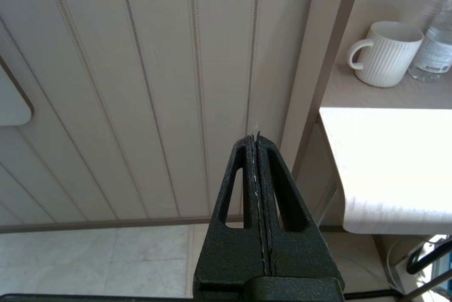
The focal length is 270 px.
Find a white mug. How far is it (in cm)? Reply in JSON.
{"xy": [390, 45], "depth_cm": 44.4}
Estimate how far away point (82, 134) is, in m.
0.70
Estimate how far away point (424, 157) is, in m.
0.40
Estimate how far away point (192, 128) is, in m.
0.70
